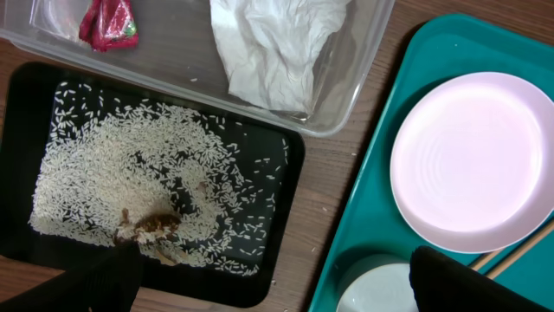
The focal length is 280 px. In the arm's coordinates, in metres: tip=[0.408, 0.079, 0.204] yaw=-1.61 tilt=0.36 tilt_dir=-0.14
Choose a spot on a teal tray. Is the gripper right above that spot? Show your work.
Teal tray: pixel (459, 47)
Spot straight below the gripper: (269, 169)
Error right in the picture ≈ 0.197 m
Error up in the picture ≈ 0.131 m
Picture right, in the arm's axes = (cos(yaw), sin(yaw)) = (cos(-1.61), sin(-1.61)) = (-0.039, -0.999)
Picture up, in the arm's axes = (-sin(yaw), cos(yaw)) = (0.999, -0.039)
Move = error right · picture right + error up · picture up = 0.197 · (-0.039, -0.999) + 0.131 · (0.999, -0.039) = (0.123, -0.202) m
Target = tip + move = (0.408, 0.079) + (0.123, -0.202) = (0.531, -0.123) m
Length of the move = √(0.123² + (-0.202)²) = 0.237 m
Lined up (within 0.02 m)? 0.237 ≥ 0.02, so no
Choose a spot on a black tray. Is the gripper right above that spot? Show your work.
Black tray: pixel (54, 251)
Spot straight below the gripper: (269, 169)
Error right in the picture ≈ -0.233 m
Error up in the picture ≈ -0.093 m
Picture right, in the arm's axes = (cos(yaw), sin(yaw)) = (cos(-1.61), sin(-1.61)) = (-0.039, -0.999)
Picture up, in the arm's axes = (-sin(yaw), cos(yaw)) = (0.999, -0.039)
Move = error right · picture right + error up · picture up = -0.233 · (-0.039, -0.999) + (-0.093) · (0.999, -0.039) = (-0.084, 0.236) m
Target = tip + move = (0.408, 0.079) + (-0.084, 0.236) = (0.324, 0.315) m
Length of the move = √((-0.084)² + 0.236²) = 0.251 m
Lined up (within 0.02 m)? 0.251 ≥ 0.02, so no
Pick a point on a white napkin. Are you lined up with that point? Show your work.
White napkin: pixel (272, 33)
Spot straight below the gripper: (269, 169)
Error right in the picture ≈ 0.001 m
Error up in the picture ≈ 0.129 m
Picture right, in the arm's axes = (cos(yaw), sin(yaw)) = (cos(-1.61), sin(-1.61)) = (-0.039, -0.999)
Picture up, in the arm's axes = (-sin(yaw), cos(yaw)) = (0.999, -0.039)
Move = error right · picture right + error up · picture up = 0.001 · (-0.039, -0.999) + 0.129 · (0.999, -0.039) = (0.129, -0.006) m
Target = tip + move = (0.408, 0.079) + (0.129, -0.006) = (0.537, 0.073) m
Length of the move = √(0.129² + (-0.006)²) = 0.129 m
Lined up (within 0.02 m)? 0.129 ≥ 0.02, so no
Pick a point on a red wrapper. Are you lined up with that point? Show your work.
Red wrapper: pixel (108, 27)
Spot straight below the gripper: (269, 169)
Error right in the picture ≈ -0.150 m
Error up in the picture ≈ 0.134 m
Picture right, in the arm's axes = (cos(yaw), sin(yaw)) = (cos(-1.61), sin(-1.61)) = (-0.039, -0.999)
Picture up, in the arm's axes = (-sin(yaw), cos(yaw)) = (0.999, -0.039)
Move = error right · picture right + error up · picture up = -0.150 · (-0.039, -0.999) + 0.134 · (0.999, -0.039) = (0.140, 0.145) m
Target = tip + move = (0.408, 0.079) + (0.140, 0.145) = (0.548, 0.224) m
Length of the move = √(0.140² + 0.145²) = 0.202 m
Lined up (within 0.02 m)? 0.202 ≥ 0.02, so no
